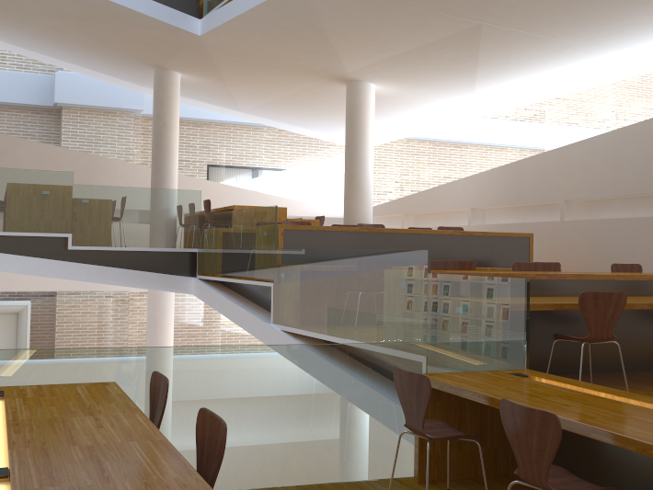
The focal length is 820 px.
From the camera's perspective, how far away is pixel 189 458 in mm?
4301

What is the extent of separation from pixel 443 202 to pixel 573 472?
349 inches

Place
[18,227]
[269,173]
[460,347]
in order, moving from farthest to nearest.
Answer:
[269,173] → [18,227] → [460,347]

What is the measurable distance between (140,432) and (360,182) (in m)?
9.09

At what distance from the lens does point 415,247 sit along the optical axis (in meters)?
9.06

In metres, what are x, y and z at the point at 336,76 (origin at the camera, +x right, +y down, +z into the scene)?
(0.14, -2.46, 11.87)

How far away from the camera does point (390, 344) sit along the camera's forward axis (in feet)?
15.2

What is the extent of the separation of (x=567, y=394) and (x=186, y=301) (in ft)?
39.6

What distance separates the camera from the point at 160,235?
10.5 metres

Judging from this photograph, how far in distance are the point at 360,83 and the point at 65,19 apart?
14.2 ft

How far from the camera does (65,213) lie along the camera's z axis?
33.1ft

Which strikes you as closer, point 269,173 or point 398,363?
point 398,363

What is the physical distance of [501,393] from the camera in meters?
4.01

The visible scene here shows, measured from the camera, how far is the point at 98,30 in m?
11.8

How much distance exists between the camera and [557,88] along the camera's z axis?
34.9ft

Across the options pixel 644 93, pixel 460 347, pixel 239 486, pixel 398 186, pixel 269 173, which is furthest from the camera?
pixel 269 173

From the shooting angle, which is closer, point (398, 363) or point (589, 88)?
point (398, 363)

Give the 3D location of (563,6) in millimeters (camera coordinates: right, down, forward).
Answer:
(2311, -2324, 7868)

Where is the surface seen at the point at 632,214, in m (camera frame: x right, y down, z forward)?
(3.58, -0.36, 9.48)

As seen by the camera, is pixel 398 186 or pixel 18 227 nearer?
pixel 18 227

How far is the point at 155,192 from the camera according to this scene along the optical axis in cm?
1052

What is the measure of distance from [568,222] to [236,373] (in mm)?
6873

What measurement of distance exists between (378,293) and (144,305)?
30.9ft
